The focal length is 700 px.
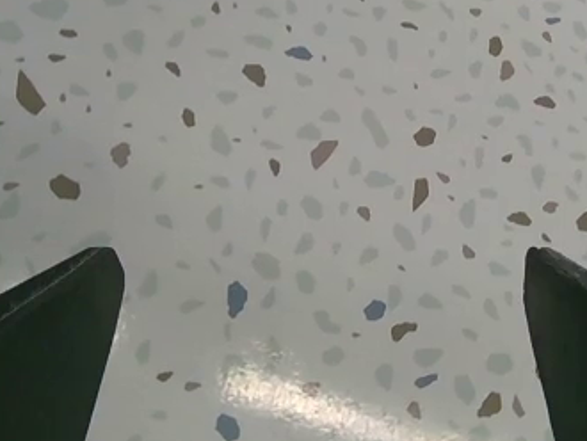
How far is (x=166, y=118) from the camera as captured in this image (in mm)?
460

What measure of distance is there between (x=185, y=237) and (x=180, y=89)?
4.04 inches

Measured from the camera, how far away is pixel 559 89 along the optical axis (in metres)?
0.54

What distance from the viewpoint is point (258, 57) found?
48.9 centimetres

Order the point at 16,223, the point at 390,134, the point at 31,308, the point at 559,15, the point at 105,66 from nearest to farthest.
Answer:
the point at 31,308 < the point at 16,223 < the point at 105,66 < the point at 390,134 < the point at 559,15

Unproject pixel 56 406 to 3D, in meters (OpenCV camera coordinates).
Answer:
(-0.039, 0.030, 0.123)

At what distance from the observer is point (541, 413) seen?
0.45 metres

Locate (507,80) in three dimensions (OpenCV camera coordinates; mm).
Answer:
(171, -111, 532)

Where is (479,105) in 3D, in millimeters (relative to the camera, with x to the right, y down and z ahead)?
(143, -88, 518)

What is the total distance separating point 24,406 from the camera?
112 mm

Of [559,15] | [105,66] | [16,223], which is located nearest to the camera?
[16,223]

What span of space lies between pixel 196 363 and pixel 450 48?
303 millimetres

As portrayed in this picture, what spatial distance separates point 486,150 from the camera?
0.51 metres

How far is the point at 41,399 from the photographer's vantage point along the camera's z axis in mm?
117

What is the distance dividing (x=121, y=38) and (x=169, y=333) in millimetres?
200

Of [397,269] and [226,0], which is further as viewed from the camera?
[226,0]

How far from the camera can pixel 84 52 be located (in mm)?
461

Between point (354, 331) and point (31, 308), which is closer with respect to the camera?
point (31, 308)

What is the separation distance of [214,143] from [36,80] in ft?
0.39

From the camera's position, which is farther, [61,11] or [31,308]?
[61,11]

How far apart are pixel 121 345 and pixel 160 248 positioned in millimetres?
60

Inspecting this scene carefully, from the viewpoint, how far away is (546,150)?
519 mm

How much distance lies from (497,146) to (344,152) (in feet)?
0.40
